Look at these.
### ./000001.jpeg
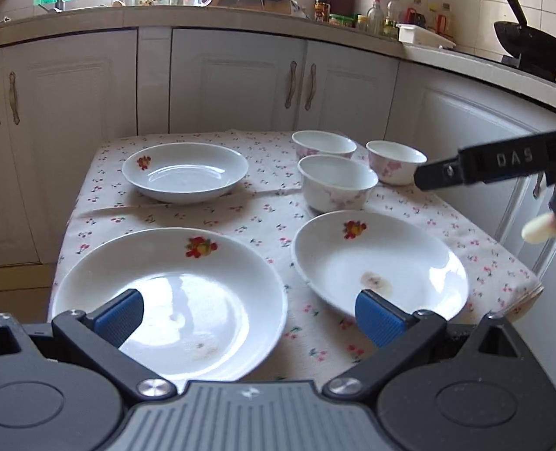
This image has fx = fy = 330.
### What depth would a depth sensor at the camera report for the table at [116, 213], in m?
0.374 m.

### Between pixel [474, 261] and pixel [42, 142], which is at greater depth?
Pixel [42, 142].

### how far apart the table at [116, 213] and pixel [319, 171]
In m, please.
0.288 m.

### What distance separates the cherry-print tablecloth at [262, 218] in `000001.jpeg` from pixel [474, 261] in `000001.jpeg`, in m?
0.290 m.

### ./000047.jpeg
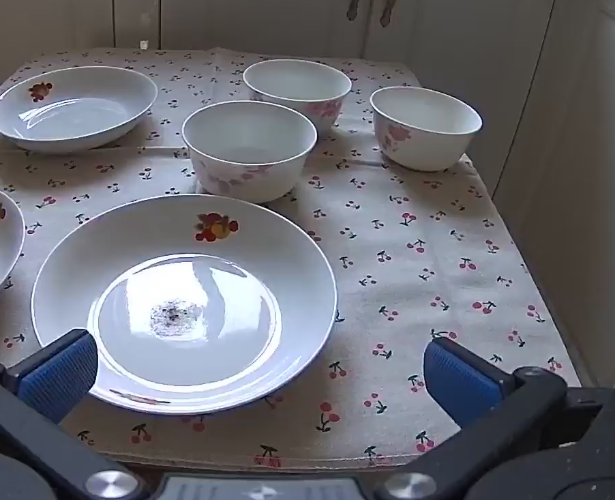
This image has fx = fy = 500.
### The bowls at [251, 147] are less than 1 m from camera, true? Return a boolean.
True

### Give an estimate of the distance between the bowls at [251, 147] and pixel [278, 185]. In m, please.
0.076 m.

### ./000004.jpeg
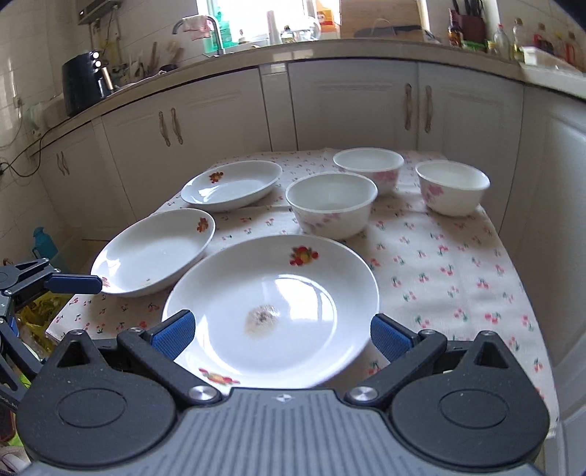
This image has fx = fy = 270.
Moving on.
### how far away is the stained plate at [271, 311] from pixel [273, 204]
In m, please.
0.229 m.

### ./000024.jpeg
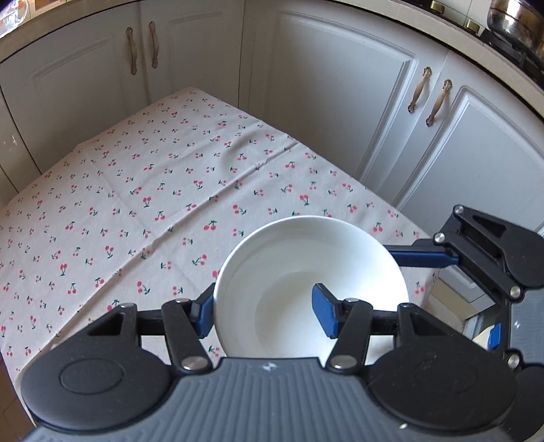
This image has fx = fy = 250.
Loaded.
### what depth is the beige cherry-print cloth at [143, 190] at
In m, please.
0.326 m.

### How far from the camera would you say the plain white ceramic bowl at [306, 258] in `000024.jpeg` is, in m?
0.163 m.

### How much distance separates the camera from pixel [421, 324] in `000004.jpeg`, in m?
0.210 m.

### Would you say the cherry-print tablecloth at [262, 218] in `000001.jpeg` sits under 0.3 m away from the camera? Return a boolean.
False

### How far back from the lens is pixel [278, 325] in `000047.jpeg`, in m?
0.311 m.

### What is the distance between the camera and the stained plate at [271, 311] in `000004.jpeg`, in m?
0.244 m.

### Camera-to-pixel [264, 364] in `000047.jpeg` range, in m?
0.286 m.

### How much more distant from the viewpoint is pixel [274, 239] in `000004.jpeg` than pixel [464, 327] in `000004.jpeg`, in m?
0.102 m.

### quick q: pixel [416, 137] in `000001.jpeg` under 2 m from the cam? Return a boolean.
True

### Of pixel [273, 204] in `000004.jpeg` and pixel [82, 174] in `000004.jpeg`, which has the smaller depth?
Pixel [273, 204] in `000004.jpeg`.

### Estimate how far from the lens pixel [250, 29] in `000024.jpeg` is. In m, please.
0.674 m.

